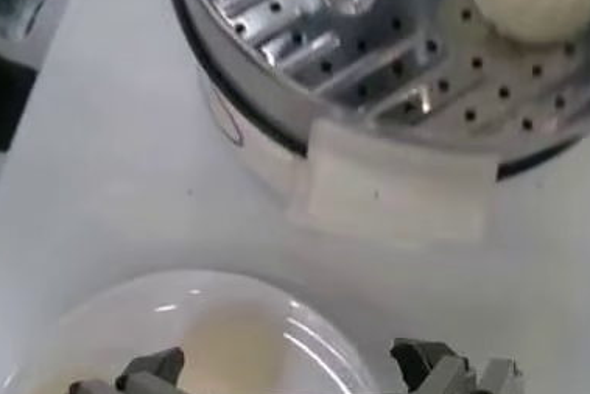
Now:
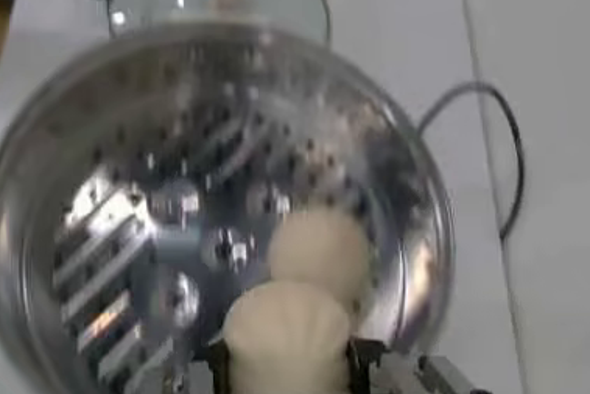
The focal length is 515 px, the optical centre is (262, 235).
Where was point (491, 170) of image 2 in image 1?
out of view
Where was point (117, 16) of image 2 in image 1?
out of view
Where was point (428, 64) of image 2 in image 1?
out of view
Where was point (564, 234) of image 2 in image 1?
out of view
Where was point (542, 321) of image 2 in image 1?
out of view
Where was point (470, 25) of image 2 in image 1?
out of view
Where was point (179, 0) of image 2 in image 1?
out of view
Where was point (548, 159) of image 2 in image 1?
out of view
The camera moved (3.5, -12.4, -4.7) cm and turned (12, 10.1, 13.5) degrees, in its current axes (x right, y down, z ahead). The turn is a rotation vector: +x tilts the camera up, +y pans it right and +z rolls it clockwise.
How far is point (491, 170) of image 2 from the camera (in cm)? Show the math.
In image 1: out of view, so can't triangulate
Estimated depth: about 63.6 cm
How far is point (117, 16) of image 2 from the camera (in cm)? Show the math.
In image 1: out of view, so can't triangulate
Estimated depth: about 62.2 cm
